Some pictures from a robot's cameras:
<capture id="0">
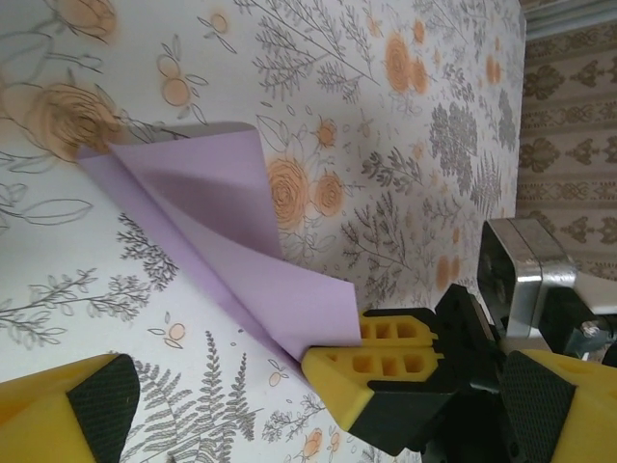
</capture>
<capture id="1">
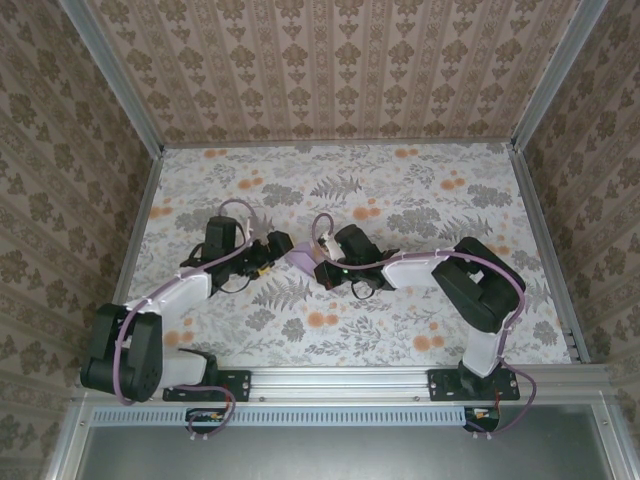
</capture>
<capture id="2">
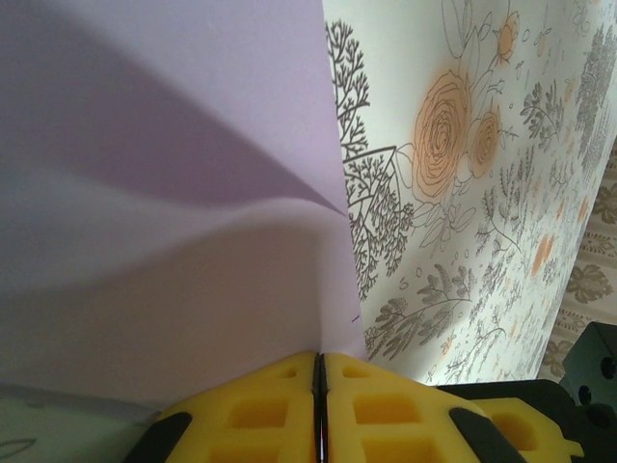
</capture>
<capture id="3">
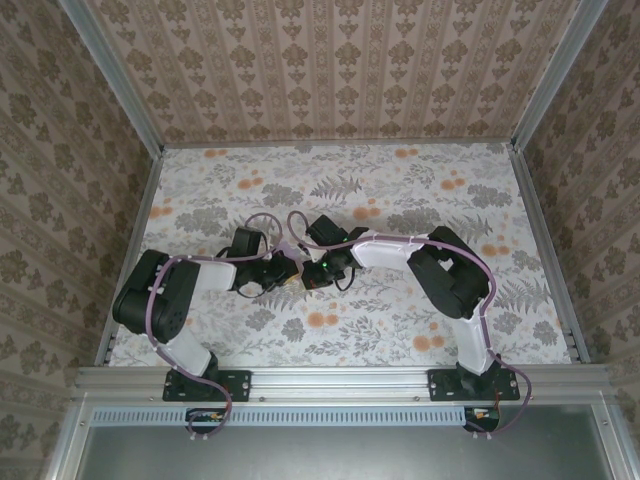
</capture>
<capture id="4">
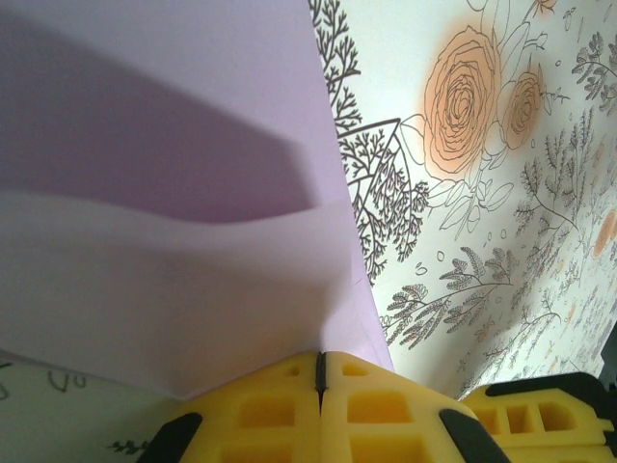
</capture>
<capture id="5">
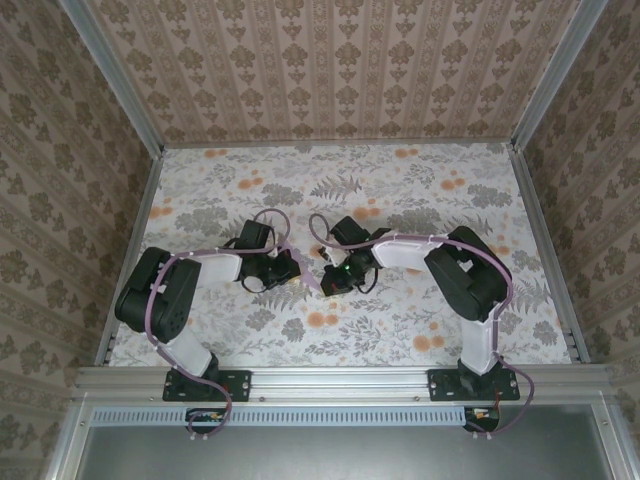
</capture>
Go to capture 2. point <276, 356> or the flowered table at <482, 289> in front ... Point <276, 356>.
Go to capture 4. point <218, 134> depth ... 6.2 cm.
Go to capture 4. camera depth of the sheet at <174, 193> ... 6.1 cm.
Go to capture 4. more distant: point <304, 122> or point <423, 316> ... Point <423, 316>.
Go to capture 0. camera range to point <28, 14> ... 11.7 cm.
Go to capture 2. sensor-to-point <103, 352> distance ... 5.5 cm.
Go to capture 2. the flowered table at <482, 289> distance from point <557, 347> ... 58.3 cm.
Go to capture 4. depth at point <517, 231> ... 16.2 cm.
